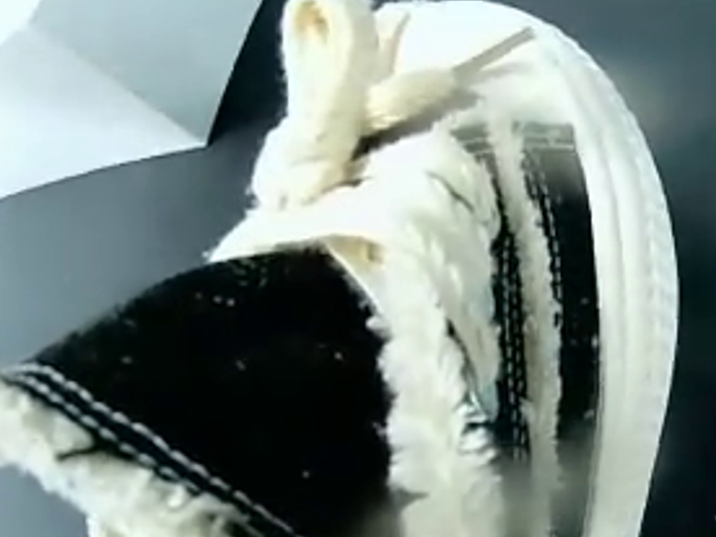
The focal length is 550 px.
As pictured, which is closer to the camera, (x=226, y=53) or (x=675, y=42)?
(x=675, y=42)

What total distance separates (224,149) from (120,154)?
8.1 centimetres

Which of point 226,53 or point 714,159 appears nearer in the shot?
point 714,159

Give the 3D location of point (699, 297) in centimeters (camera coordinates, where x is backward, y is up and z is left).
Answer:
(-18.3, -0.7, -13.1)

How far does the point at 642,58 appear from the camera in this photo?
22.2cm

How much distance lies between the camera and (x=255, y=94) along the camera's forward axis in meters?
0.30

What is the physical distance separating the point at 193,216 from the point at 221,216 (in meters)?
0.02

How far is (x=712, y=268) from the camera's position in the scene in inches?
7.24

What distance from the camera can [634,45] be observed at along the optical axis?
0.740 ft

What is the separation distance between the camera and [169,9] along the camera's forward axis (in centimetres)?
26.0

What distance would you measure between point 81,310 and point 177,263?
0.09 m

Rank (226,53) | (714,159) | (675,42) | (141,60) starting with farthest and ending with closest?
1. (226,53)
2. (141,60)
3. (675,42)
4. (714,159)

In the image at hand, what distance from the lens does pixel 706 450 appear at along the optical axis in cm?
16.5

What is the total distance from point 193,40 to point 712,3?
272mm

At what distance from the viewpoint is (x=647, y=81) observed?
218 millimetres

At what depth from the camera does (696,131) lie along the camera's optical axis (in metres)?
0.20

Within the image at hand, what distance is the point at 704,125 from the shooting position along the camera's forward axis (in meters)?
0.20

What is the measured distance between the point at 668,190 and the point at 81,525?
36.6 centimetres

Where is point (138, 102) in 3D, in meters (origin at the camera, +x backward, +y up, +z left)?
(-0.259, 0.089, 0.117)

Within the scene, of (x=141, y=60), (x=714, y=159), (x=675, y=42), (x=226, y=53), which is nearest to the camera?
(x=714, y=159)

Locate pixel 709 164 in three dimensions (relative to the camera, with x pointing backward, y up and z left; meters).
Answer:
(-0.196, 0.052, -0.143)

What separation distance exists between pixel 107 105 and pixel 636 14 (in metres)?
0.27
